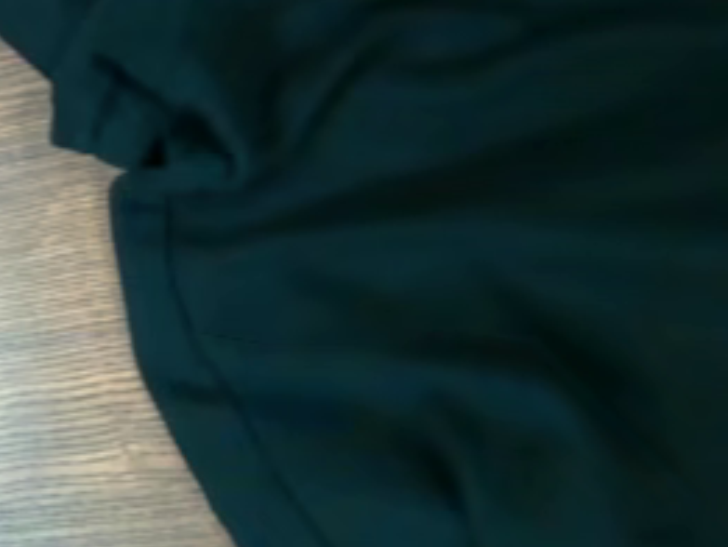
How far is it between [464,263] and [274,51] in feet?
0.277

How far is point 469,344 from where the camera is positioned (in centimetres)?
28.1

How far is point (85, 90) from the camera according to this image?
248mm

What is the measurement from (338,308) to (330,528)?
0.068 meters

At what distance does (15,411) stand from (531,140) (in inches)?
7.18

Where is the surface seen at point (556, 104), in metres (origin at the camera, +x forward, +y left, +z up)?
(0.283, -0.054, 0.049)

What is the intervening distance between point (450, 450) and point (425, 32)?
124 mm

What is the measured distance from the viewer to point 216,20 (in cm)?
26.0

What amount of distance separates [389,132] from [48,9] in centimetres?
11.4

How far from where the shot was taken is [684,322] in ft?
0.926

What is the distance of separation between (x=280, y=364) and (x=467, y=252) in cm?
6.5

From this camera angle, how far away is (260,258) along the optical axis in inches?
11.04

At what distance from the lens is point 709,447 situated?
0.281 m

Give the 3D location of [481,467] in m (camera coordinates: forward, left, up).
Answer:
(0.279, -0.033, -0.057)

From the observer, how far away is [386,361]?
0.281 meters

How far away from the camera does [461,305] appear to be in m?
0.281

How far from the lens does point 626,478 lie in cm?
27.9

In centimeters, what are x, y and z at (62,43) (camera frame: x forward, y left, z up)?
(28.0, 9.6, 7.4)
